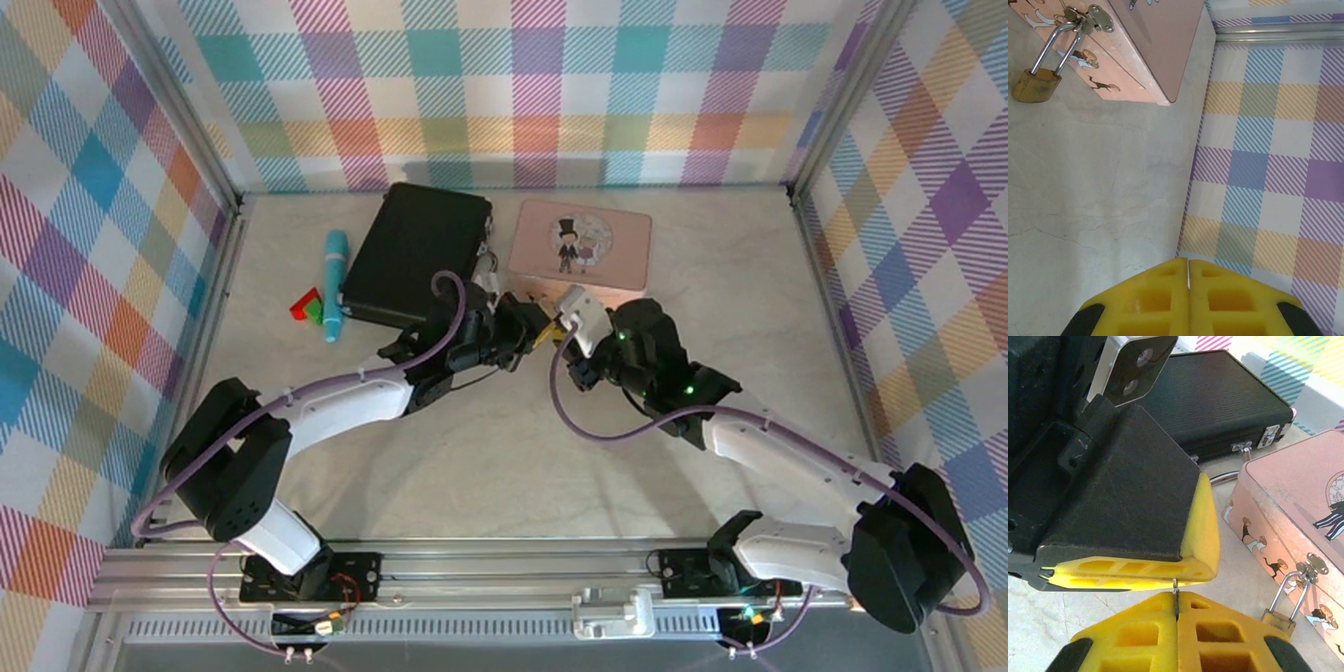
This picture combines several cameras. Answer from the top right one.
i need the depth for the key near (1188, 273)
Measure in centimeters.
Roughly 7.7 cm
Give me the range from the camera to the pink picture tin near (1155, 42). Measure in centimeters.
Roughly 23.7 cm
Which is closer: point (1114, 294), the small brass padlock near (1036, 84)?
Point (1114, 294)
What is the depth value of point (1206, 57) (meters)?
Roughly 0.627 m
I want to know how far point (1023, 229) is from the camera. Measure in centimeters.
Roughly 24.2 cm
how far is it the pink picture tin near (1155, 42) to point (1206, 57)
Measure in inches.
Roughly 16.7 in
